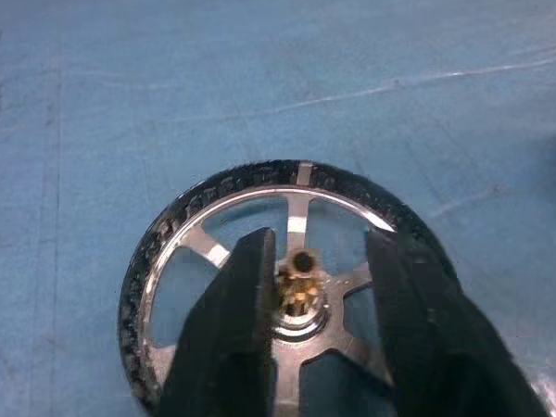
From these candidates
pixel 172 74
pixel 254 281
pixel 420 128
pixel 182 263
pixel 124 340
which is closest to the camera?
pixel 254 281

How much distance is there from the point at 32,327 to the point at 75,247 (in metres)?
0.027

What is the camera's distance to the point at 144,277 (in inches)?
4.58

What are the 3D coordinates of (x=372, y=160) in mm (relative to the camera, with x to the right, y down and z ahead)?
(35, -18, 136)

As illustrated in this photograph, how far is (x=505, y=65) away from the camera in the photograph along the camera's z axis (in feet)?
0.578

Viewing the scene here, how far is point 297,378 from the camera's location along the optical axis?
0.100 m

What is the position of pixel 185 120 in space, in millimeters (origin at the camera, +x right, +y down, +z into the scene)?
(-40, -38, 158)

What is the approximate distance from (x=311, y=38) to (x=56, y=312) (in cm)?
17.6

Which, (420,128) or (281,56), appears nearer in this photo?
(420,128)

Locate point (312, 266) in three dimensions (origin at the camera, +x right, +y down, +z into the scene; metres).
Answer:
(0.010, 0.017, 0.109)

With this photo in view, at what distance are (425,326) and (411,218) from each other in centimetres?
6.7

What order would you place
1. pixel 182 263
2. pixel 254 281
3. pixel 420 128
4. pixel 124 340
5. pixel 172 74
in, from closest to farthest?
pixel 254 281 < pixel 124 340 < pixel 182 263 < pixel 420 128 < pixel 172 74

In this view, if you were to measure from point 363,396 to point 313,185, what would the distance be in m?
0.076

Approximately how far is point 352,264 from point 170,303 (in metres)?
0.062

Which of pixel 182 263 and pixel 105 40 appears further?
pixel 105 40

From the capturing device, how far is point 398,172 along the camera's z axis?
132mm

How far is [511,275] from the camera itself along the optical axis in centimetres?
10.8

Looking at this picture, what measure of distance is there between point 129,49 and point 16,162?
0.292 feet

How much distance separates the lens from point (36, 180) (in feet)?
0.458

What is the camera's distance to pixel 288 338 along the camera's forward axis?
105mm

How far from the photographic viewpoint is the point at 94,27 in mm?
215

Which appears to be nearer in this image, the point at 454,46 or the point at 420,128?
the point at 420,128

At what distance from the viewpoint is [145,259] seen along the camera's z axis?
119mm
